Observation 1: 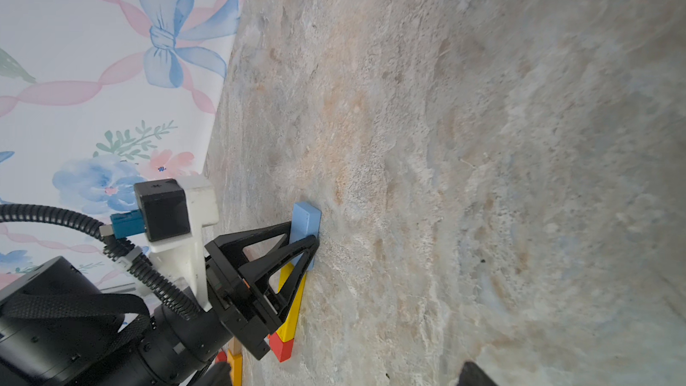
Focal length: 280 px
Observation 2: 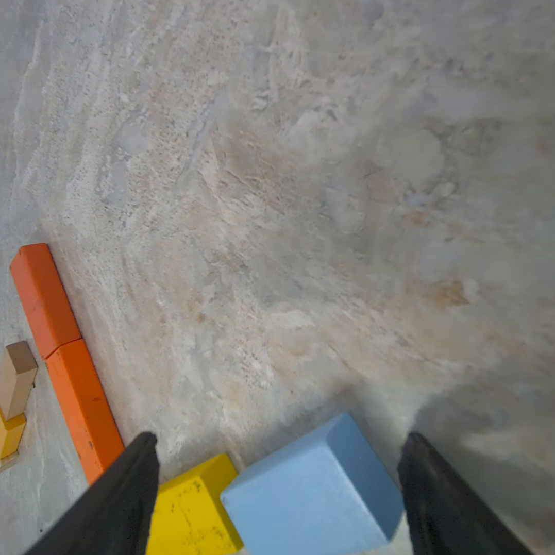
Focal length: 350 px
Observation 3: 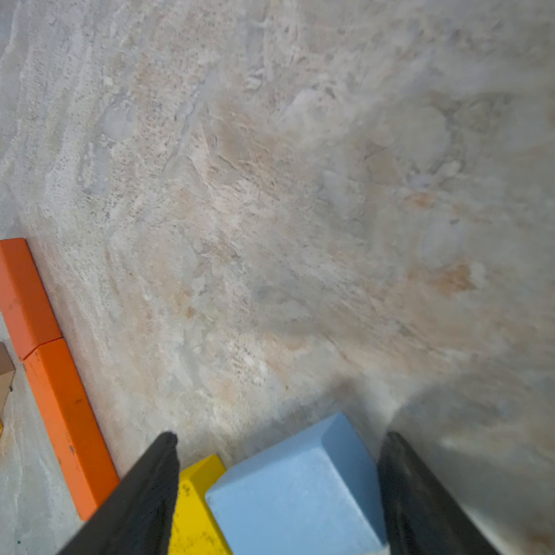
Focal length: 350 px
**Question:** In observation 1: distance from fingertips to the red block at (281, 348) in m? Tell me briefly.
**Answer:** 0.272 meters in a straight line.

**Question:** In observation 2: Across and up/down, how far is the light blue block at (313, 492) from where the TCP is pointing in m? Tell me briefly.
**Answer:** 0.008 meters right and 0.014 meters down, roughly.

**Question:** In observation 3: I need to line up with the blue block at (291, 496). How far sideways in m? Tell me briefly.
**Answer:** Around 0.002 meters right.

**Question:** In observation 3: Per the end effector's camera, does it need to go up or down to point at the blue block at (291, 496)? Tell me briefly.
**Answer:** Shift down, then it points at the blue block at (291, 496).

